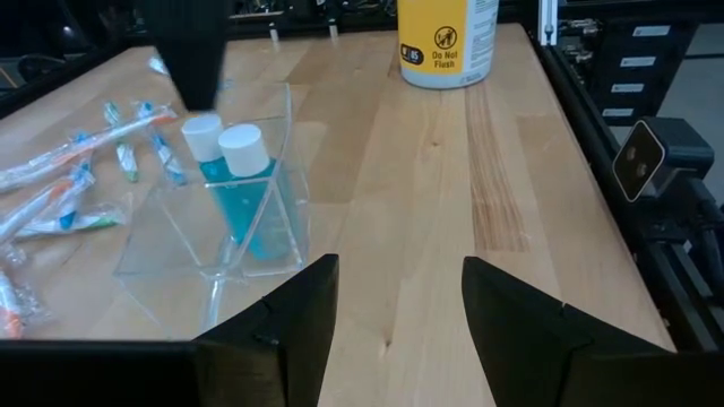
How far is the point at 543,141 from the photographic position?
33.3 centimetres

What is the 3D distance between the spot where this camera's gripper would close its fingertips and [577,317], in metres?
0.051

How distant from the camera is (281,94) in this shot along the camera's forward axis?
0.469m

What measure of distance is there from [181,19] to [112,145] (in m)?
0.320

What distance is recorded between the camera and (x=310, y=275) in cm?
8.9

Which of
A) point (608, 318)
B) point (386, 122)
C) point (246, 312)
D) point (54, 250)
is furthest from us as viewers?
point (386, 122)

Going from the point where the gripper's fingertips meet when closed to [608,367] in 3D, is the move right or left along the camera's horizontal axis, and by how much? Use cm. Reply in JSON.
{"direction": "right", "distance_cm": 2.4}

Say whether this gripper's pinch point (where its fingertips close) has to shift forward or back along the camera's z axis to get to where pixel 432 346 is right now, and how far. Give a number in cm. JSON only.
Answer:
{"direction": "forward", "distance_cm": 9.0}

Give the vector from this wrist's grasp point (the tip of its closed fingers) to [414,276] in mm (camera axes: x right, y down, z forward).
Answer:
(21, 25, 126)

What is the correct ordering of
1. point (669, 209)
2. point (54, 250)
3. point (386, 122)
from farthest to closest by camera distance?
point (386, 122), point (54, 250), point (669, 209)

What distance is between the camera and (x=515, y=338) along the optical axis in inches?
2.96

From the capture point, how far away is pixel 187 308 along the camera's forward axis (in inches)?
9.19

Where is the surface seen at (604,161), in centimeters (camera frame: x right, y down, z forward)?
(19.3, -3.7, 29.3)

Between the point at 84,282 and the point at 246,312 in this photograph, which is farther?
the point at 84,282

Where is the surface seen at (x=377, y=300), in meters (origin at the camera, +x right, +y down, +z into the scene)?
(0.007, 0.057, 0.225)

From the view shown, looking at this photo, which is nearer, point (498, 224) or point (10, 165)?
point (498, 224)

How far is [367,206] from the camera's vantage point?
29.0 centimetres

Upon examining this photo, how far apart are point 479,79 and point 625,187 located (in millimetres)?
227

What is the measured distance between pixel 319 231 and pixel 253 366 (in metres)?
0.227

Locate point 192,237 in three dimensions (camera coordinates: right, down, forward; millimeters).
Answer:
(-134, 24, 282)

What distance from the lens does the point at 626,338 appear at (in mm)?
61

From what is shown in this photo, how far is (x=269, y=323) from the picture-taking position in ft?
0.210

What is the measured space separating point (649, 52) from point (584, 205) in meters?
0.467

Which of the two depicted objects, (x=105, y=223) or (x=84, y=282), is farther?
(x=105, y=223)

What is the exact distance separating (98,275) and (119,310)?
44 millimetres

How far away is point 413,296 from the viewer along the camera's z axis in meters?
0.224

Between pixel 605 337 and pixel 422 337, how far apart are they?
15.2cm
